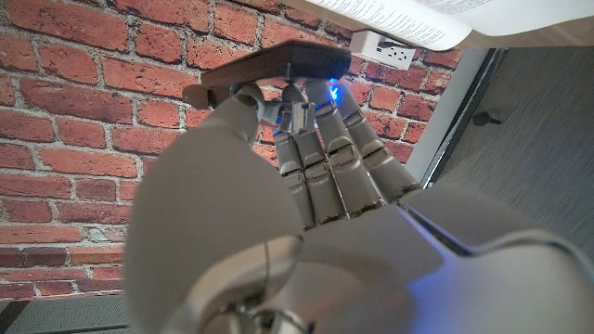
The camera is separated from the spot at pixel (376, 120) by 625 mm.
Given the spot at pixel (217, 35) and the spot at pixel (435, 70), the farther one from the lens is the spot at pixel (435, 70).
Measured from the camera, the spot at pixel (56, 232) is 543 mm away.
